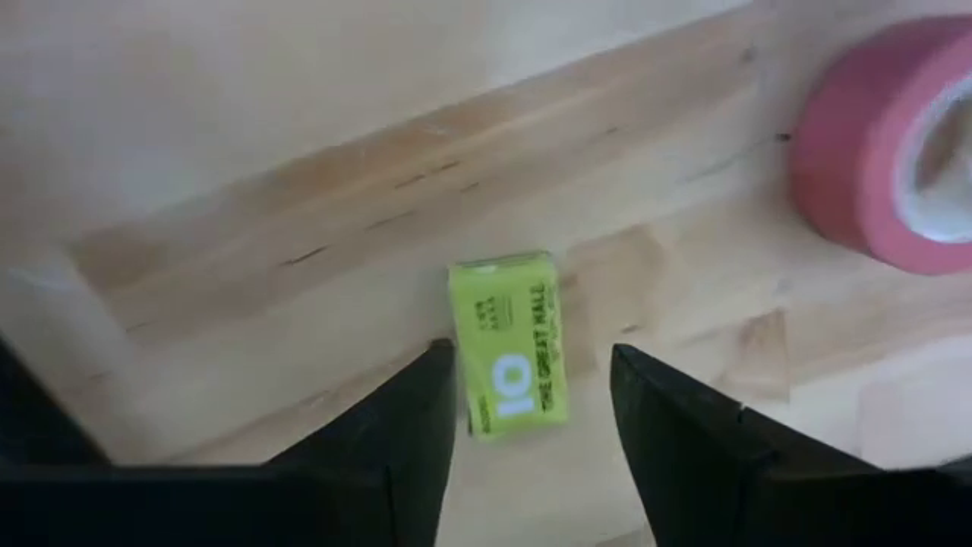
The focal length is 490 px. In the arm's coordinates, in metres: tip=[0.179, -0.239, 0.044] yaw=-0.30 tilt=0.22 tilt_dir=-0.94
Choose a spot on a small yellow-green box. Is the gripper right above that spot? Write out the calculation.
Small yellow-green box: pixel (501, 287)
Going straight down, the gripper lands at: (510, 303)
Error right in the image ≈ -0.001 m
Error up in the image ≈ 0.005 m
Image right, in the arm's axes = (cos(yaw), sin(yaw)) = (cos(-0.30), sin(-0.30)) = (0.955, -0.296)
Image up, in the arm's axes = (-sin(yaw), cos(yaw)) = (0.296, 0.955)
Move = error right × image right + error up × image up = -0.001 × (0.955, -0.296) + 0.005 × (0.296, 0.955) = (0.001, 0.005) m
New position = tip + move = (0.179, -0.239) + (0.001, 0.005) = (0.180, -0.234) m
Length of the move = √(0.001² + 0.005²) = 0.005 m
Lined up (within 0.02 m)? 0.005 < 0.02, so yes
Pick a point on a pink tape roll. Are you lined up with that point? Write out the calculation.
Pink tape roll: pixel (886, 93)
Going straight down, the gripper lands at: (510, 303)
Error right in the image ≈ 0.091 m
Error up in the image ≈ 0.053 m
Image right, in the arm's axes = (cos(yaw), sin(yaw)) = (cos(-0.30), sin(-0.30)) = (0.955, -0.296)
Image up, in the arm's axes = (-sin(yaw), cos(yaw)) = (0.296, 0.955)
Move = error right × image right + error up × image up = 0.091 × (0.955, -0.296) + 0.053 × (0.296, 0.955) = (0.103, 0.024) m
New position = tip + move = (0.179, -0.239) + (0.103, 0.024) = (0.282, -0.215) m
Length of the move = √(0.103² + 0.024²) = 0.106 m
Lined up (within 0.02 m)? 0.106 ≥ 0.02, so no
